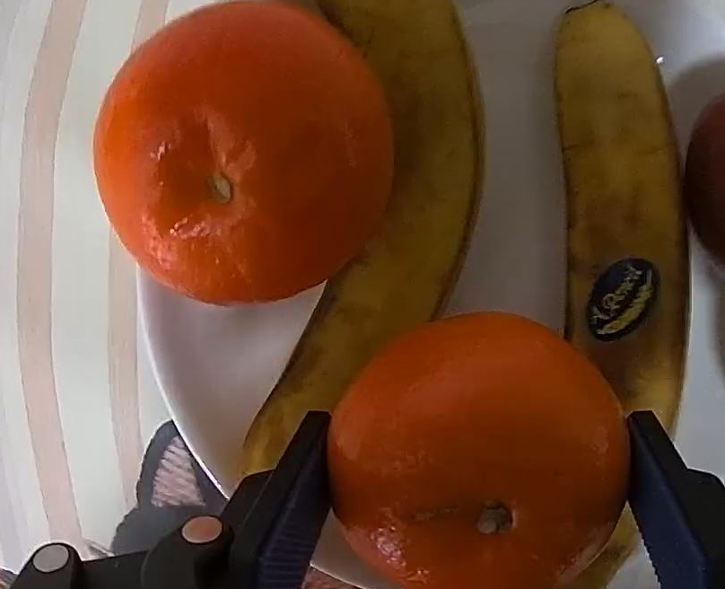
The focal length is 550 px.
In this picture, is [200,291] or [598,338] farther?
[598,338]

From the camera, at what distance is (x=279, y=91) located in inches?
3.56

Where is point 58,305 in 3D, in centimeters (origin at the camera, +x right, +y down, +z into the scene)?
(-10.5, 0.5, 16.8)

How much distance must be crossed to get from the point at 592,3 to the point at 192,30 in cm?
12.1

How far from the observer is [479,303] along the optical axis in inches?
6.47

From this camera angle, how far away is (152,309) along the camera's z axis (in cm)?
13.9

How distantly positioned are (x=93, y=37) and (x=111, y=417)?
12.7 cm

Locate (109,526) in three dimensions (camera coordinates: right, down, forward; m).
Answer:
(-0.098, 0.084, 0.177)

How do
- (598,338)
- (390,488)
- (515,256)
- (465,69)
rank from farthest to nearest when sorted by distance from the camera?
1. (515,256)
2. (598,338)
3. (465,69)
4. (390,488)

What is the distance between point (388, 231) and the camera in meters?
0.132

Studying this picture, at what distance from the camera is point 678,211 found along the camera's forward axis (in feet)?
0.421

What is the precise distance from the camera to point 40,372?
170 millimetres

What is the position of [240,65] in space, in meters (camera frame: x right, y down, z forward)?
(-0.023, -0.039, 0.089)

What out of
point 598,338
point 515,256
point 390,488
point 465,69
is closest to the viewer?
point 390,488

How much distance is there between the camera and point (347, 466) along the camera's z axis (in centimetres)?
9.7

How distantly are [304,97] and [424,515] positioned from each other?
75mm

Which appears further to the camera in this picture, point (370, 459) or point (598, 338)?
point (598, 338)

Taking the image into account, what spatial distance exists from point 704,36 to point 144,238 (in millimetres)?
171

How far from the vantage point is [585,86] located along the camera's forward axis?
5.40 inches

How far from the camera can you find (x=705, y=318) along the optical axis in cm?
16.2

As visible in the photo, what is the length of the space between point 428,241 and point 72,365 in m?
0.128

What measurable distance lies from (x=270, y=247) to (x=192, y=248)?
15 mm

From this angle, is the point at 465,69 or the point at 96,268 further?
the point at 96,268
